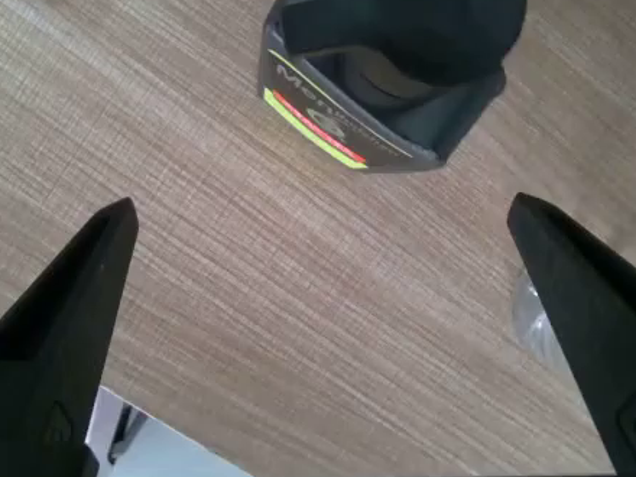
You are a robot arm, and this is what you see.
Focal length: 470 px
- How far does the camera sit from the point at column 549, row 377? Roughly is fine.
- 26 centimeters
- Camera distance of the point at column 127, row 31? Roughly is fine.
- 20 centimeters
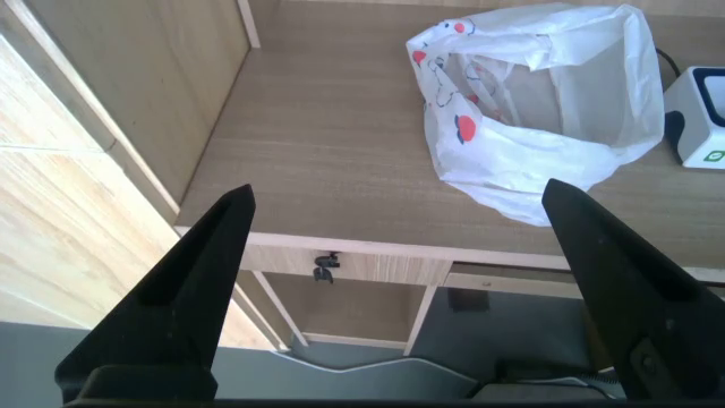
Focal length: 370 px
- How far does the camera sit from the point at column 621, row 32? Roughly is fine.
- 43 centimeters
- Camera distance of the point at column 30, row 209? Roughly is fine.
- 40 centimeters
